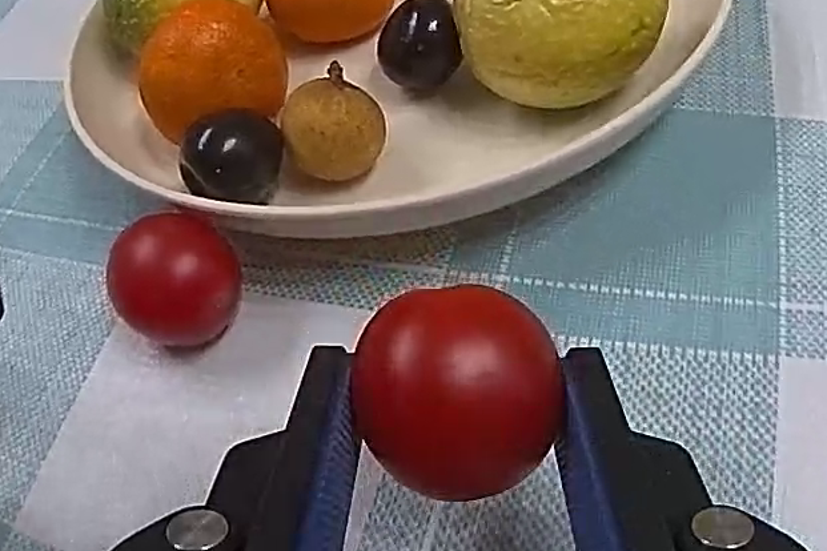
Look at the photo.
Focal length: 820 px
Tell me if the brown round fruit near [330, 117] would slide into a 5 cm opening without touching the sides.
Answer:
Yes
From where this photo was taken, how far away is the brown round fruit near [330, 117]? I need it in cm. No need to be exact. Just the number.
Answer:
19
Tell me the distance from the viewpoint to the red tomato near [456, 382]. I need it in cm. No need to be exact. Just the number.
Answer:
10
